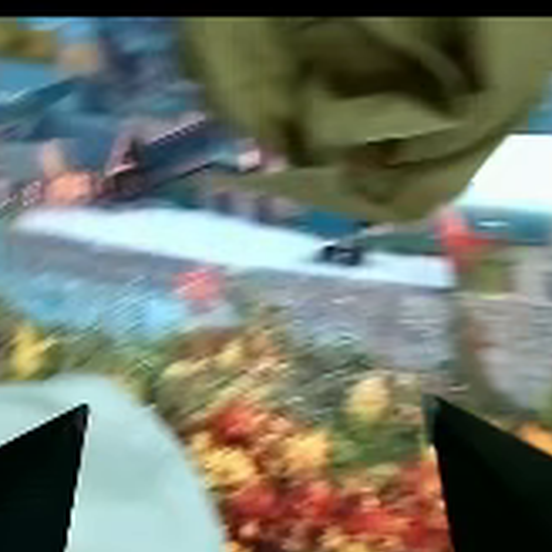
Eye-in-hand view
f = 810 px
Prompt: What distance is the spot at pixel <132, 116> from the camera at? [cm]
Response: 43.9

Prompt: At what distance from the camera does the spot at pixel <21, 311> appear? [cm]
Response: 41.4

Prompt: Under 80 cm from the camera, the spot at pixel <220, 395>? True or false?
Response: true

